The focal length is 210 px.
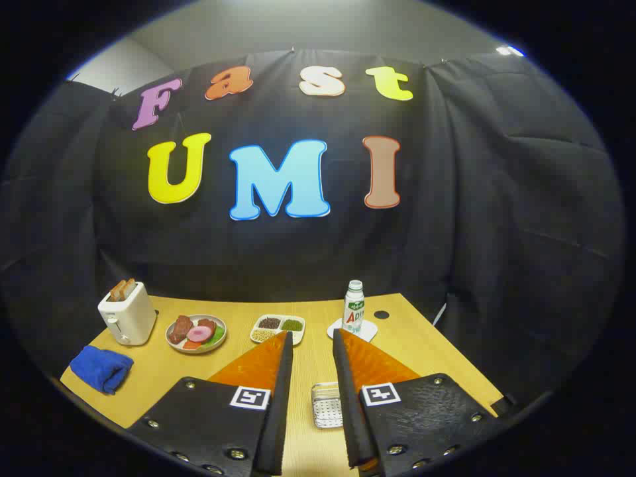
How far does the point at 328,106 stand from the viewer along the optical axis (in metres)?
0.665

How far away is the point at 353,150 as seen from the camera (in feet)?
2.326

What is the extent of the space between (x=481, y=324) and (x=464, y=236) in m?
0.454

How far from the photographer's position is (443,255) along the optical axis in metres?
0.822

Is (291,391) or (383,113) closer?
(291,391)

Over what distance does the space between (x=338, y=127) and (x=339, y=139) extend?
59 millimetres

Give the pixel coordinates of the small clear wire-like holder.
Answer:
[326, 404]

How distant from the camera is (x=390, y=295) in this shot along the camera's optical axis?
0.886 metres

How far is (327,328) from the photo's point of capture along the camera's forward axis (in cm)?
64.1

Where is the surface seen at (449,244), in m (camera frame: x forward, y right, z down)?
(0.814, 0.581, 0.026)

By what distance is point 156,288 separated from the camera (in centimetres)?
68.7

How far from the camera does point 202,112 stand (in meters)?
0.600

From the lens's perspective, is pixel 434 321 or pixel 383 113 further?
pixel 434 321

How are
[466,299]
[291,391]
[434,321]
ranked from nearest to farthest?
[291,391]
[466,299]
[434,321]

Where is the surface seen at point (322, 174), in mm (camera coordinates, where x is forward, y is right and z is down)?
(710, 16, -254)

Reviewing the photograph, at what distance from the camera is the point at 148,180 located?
0.613m

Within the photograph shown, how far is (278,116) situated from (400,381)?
2.765 feet

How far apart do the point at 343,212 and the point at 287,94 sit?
23.03 inches
